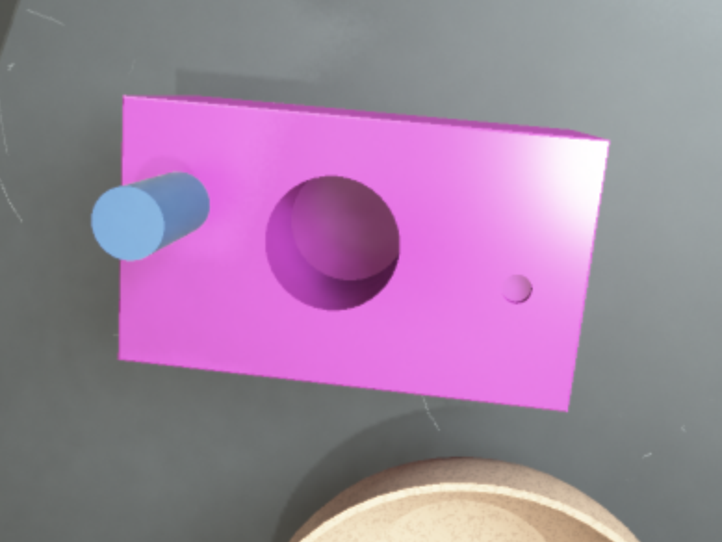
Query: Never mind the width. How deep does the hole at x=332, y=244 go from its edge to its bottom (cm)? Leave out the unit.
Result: 4
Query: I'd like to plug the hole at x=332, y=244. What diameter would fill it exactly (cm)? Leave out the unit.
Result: 3
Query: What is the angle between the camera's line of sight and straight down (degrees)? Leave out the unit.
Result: 13
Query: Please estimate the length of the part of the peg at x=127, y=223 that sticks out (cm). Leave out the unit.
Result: 4
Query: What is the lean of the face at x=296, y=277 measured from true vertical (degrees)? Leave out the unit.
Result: 0
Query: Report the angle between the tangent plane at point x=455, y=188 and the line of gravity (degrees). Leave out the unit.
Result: 90
